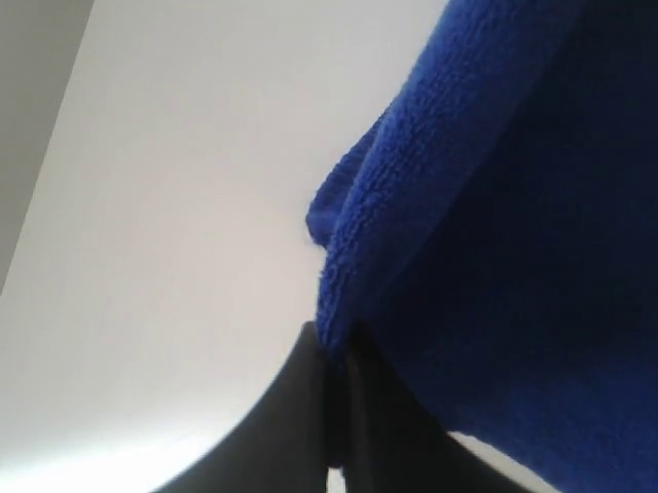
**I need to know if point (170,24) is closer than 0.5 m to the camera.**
yes

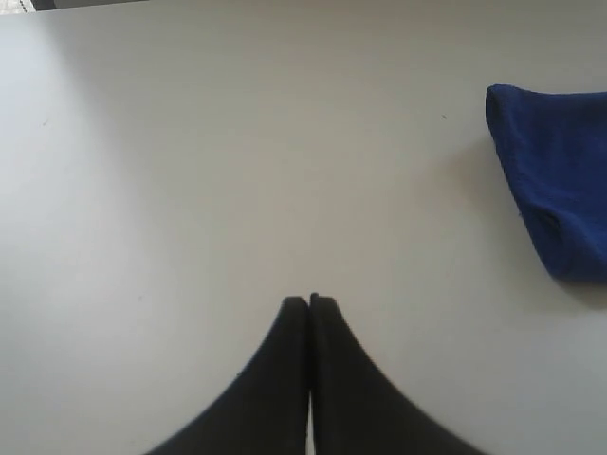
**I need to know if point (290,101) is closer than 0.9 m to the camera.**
yes

